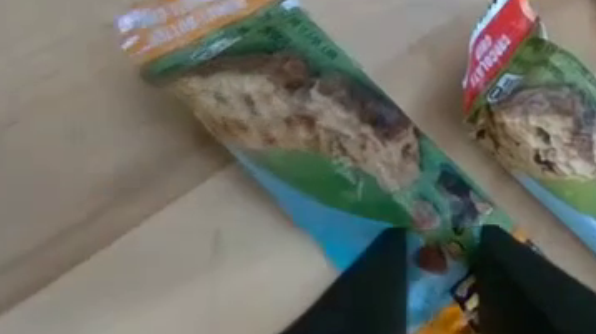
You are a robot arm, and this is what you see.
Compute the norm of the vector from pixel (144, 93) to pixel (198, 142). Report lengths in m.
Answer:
approx 0.017 metres
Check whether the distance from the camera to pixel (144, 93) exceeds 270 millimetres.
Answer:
No.
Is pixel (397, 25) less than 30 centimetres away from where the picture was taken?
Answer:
Yes.
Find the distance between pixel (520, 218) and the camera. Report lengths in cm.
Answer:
Roughly 13.0 centimetres from the viewpoint.
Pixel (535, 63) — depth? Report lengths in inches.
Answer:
5.0 inches or so.
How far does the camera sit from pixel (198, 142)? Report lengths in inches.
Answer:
Depth: 5.0 inches.
